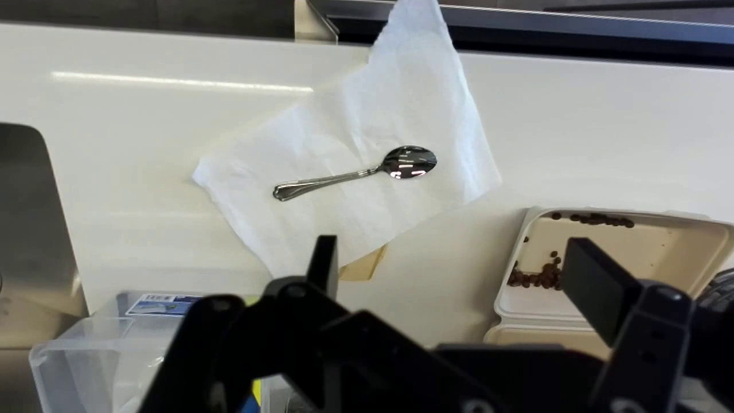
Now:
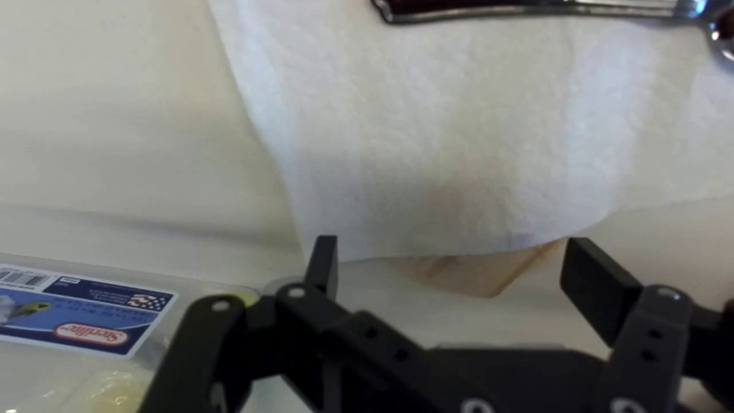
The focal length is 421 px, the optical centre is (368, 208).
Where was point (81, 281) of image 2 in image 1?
[185, 297]
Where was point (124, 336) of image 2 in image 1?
hidden
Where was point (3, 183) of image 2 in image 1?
[152, 259]
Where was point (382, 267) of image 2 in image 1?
hidden
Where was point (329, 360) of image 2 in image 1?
on the gripper
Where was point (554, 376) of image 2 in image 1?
on the gripper
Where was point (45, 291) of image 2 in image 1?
[173, 302]
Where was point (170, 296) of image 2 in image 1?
hidden
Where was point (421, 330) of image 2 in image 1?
hidden
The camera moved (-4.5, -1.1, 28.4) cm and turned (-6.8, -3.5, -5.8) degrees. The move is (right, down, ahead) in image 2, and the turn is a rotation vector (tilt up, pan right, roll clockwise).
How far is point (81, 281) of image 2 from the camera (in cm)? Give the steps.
Match in image 1: (185, 297)
Lens distortion: small
Without the rotation = (185, 297) rotated by (6.8, 3.5, 5.8) degrees = (212, 228)
Disparity in x = 212 − 81 = 131 px
Pixels from centre = 212 − 368 = -156 px
Depth = (focal length × move right − pixels from centre × move ahead) / disparity = (421 × (-4.5) − (-156) × 28.4) / 131 = (-1894.5 − (-4430.4)) / 131 = 2535.9 / 131 = 19.4 cm
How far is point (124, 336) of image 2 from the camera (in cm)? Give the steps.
Match in image 1: hidden, so can't triangulate
Estimated depth ≈ 17.1 cm
